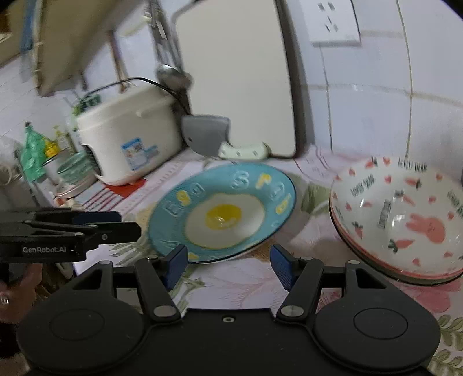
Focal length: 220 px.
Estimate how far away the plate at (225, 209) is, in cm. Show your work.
True span ≈ 19.3 cm
Edge pixels: (152, 243), (291, 181)
Span in pixels = √((291 - 152)² + (243 - 181)²) = 152 px
Distance = focal length × true span / span in pixels = 220 × 19.3 / 152 = 27.9 cm
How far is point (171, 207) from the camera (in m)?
0.321
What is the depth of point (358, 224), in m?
0.199
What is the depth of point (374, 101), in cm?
26.6
